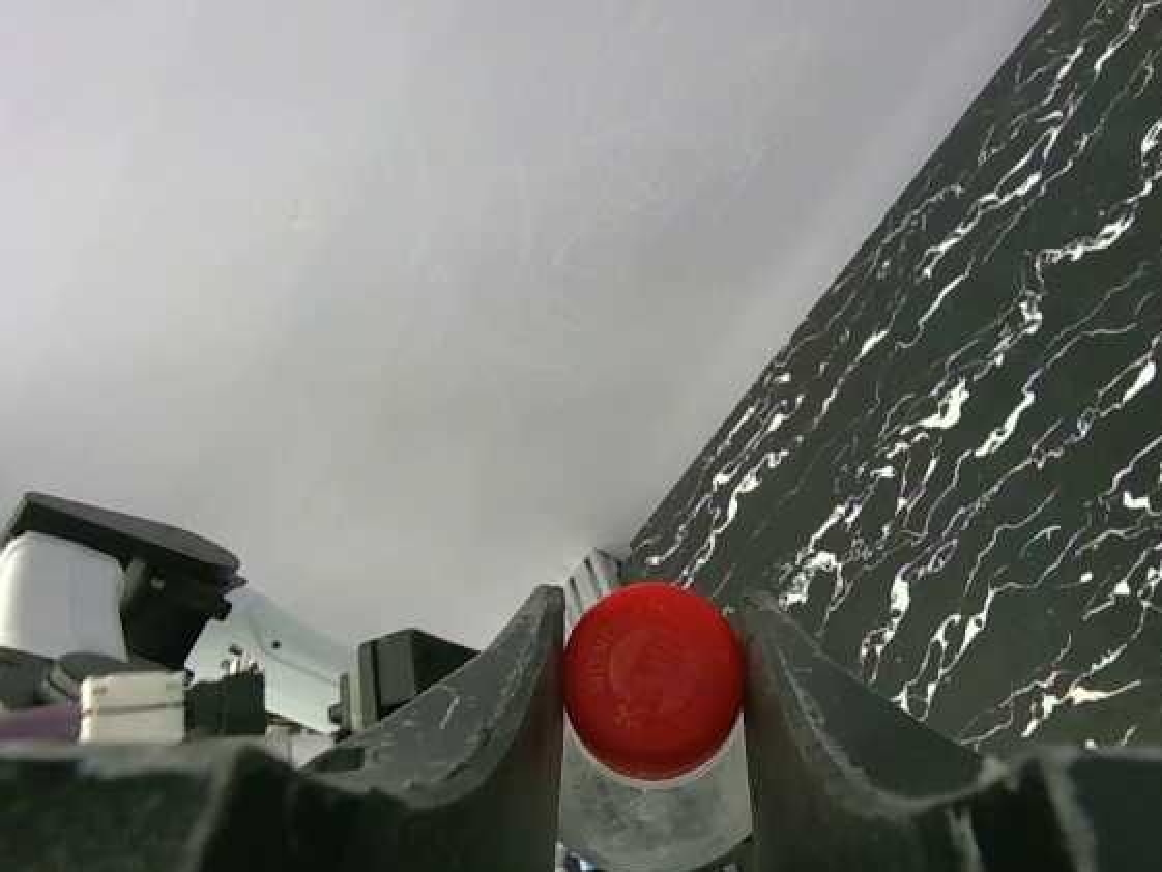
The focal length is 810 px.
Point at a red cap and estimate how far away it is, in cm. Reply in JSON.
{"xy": [655, 672], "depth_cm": 13.0}
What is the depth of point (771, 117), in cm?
71.4
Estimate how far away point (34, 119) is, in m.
0.585
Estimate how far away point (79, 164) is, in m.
0.605
